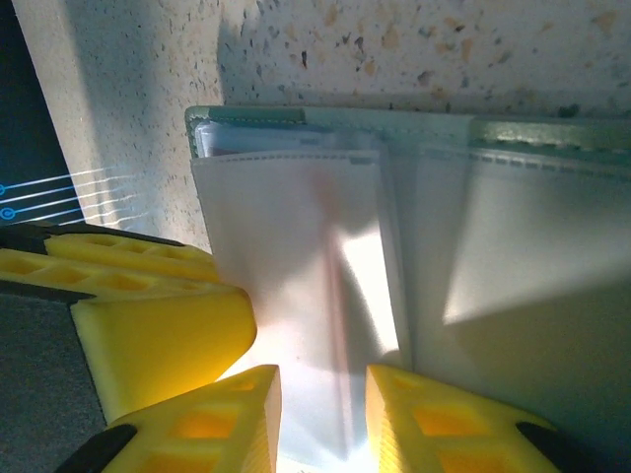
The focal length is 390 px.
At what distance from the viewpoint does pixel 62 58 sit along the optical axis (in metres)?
0.31

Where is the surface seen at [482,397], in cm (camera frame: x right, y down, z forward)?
(3.1, 2.9, 7.1)

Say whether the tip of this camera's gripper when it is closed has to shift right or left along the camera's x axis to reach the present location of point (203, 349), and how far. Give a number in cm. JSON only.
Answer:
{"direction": "left", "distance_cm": 2.7}

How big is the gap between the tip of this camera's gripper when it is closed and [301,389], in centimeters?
2.0

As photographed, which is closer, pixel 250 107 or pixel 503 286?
pixel 503 286

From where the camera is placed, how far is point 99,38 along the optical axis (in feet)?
0.70

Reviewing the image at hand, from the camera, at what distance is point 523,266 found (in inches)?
2.37

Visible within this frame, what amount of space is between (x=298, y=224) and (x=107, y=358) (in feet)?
0.15

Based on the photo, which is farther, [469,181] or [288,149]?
[288,149]

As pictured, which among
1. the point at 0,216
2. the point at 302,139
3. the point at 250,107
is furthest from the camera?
the point at 0,216

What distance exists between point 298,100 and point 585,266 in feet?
0.23

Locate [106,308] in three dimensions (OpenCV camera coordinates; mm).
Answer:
(-40, 13, 72)

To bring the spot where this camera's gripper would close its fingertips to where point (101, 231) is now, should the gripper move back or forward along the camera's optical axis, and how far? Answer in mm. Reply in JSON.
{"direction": "forward", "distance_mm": 38}

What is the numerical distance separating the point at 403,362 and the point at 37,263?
8.9cm

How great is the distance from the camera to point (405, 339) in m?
0.08

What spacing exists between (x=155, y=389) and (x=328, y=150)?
0.199ft

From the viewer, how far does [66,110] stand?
1.264 ft

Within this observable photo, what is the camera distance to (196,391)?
0.245ft

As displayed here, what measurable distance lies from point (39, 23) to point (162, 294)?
0.40 m

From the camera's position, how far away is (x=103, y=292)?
0.261 ft

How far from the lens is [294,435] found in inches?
4.72

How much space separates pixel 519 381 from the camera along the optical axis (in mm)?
67

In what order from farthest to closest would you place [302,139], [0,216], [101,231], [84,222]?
1. [84,222]
2. [0,216]
3. [101,231]
4. [302,139]

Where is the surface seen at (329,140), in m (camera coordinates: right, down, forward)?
(0.003, -0.021, 0.080)

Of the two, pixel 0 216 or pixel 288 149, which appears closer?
pixel 288 149

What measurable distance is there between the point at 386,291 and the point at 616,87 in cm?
5.0

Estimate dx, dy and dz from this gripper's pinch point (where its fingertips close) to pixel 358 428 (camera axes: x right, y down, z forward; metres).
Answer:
(0.010, 0.016, 0.010)
